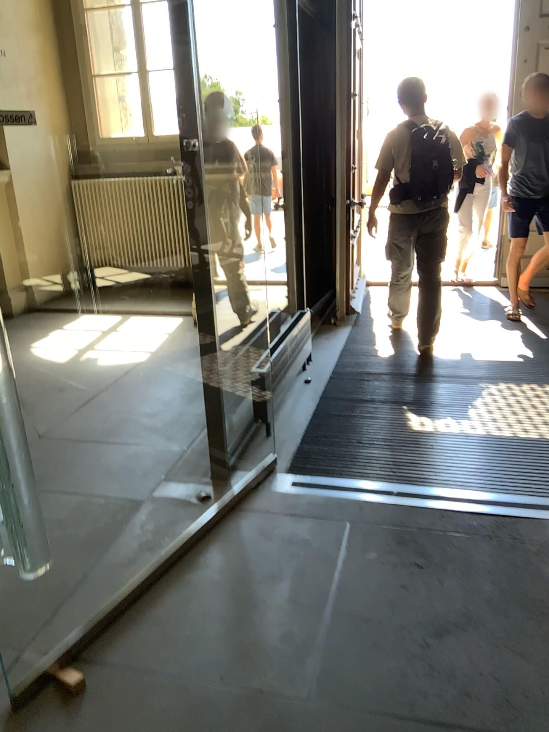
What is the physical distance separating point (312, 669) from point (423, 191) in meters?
3.09

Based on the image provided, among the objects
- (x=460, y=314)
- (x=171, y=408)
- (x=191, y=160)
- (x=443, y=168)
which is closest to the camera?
(x=191, y=160)

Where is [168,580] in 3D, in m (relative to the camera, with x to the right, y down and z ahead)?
(-0.36, 0.77, 2.14)

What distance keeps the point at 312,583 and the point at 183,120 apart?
1757mm

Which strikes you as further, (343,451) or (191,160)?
(343,451)

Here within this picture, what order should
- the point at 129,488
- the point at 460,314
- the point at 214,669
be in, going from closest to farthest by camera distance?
the point at 214,669 < the point at 129,488 < the point at 460,314

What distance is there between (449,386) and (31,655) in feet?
8.78

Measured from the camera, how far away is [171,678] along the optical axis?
5.71 ft

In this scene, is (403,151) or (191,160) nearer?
(191,160)

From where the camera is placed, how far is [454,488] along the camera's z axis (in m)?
2.64

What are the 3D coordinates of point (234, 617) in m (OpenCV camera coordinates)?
(-0.12, 0.83, 1.96)

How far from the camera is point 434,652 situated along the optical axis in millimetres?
1794

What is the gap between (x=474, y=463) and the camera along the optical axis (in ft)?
9.31

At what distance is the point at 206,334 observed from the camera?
2570mm

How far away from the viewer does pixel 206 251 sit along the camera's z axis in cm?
245

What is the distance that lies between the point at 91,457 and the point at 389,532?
153 cm

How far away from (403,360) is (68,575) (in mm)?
2626

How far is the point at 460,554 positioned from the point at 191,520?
1053mm

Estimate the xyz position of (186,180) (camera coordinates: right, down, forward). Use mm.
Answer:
(-336, -683, 2359)

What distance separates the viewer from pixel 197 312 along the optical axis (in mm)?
2539

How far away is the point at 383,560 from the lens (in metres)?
2.19

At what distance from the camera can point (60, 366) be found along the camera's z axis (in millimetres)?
4262

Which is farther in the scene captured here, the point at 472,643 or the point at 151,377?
the point at 151,377
